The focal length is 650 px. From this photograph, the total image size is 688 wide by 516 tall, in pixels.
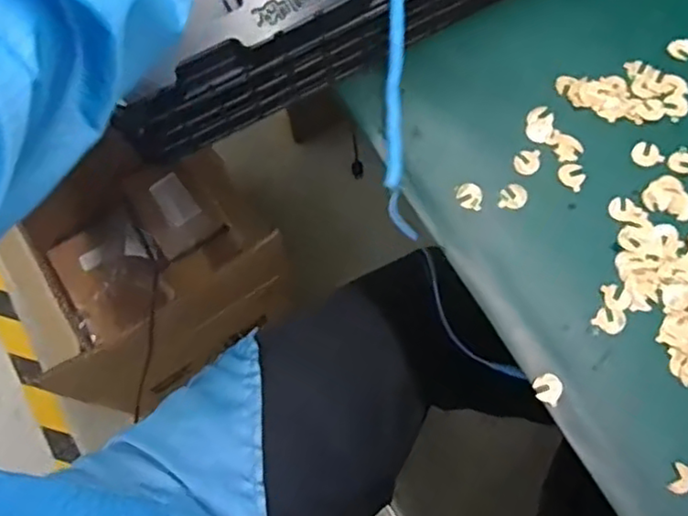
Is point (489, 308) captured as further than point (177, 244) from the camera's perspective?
No

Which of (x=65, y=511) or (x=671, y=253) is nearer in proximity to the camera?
(x=65, y=511)

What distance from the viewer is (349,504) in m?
0.565

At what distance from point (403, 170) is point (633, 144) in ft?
0.541

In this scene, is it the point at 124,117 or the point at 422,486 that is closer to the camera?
the point at 124,117

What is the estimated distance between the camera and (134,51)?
28.3cm

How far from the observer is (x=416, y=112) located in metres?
0.484

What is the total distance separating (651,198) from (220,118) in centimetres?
30.9

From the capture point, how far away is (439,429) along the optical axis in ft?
3.563

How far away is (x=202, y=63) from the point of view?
42.5cm

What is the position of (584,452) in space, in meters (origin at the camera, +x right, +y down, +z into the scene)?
(0.152, 0.123, 0.411)

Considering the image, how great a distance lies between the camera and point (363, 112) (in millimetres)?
492

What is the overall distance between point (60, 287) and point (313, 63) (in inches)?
32.44

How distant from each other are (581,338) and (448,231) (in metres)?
0.113

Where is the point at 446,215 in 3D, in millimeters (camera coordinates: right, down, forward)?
(72, -30, 459)

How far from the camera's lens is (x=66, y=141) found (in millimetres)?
293

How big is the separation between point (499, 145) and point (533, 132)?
0.026 meters

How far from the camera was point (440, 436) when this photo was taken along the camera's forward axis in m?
1.085

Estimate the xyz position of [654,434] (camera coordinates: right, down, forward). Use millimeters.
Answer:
(197, 112, 413)

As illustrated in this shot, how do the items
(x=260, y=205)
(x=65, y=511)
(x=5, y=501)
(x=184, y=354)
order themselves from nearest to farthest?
(x=5, y=501), (x=65, y=511), (x=184, y=354), (x=260, y=205)

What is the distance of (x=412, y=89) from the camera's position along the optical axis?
0.490 meters

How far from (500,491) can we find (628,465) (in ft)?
2.301

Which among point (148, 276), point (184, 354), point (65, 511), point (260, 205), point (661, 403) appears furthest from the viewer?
point (260, 205)
